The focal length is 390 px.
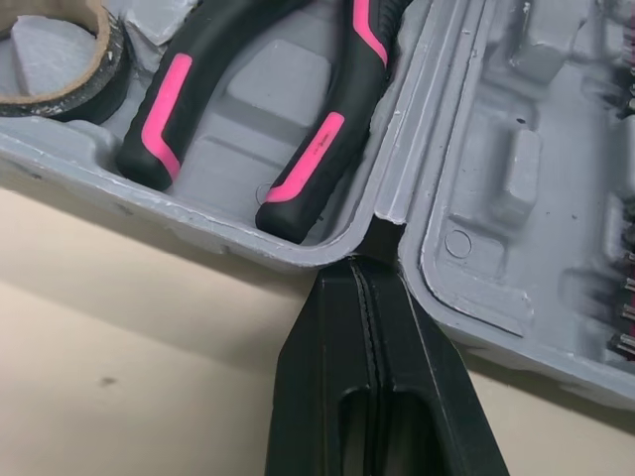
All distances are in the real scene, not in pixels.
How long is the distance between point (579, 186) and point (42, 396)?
0.463 ft

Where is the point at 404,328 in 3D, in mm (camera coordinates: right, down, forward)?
(15, 16, 67)

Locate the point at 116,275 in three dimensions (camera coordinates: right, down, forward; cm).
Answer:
(-4.7, 0.9, 8.9)

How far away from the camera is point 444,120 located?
0.091 m

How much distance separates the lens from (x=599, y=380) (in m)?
0.077

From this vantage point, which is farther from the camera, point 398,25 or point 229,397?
point 398,25

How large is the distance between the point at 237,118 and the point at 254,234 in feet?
0.133

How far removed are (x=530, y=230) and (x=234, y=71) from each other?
9.0cm

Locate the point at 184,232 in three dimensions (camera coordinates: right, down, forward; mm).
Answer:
(-30, -1, 85)

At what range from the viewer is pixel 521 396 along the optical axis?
0.298 ft

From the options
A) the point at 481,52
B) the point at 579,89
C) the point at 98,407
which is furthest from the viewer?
the point at 579,89

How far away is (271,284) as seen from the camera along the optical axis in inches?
3.59

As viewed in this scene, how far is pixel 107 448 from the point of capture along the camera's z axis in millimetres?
76

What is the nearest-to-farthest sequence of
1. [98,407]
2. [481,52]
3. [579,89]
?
[98,407] → [481,52] → [579,89]

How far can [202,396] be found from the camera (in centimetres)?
8.2

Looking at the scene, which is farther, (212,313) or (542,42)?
(542,42)

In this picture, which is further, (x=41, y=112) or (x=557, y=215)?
(x=557, y=215)

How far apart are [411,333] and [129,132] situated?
7.2cm

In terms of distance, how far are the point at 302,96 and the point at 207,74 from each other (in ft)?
0.080

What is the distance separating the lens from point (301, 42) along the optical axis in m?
0.111

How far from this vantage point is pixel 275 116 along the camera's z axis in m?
0.102

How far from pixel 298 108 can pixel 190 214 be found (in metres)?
0.043

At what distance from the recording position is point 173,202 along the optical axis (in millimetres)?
79
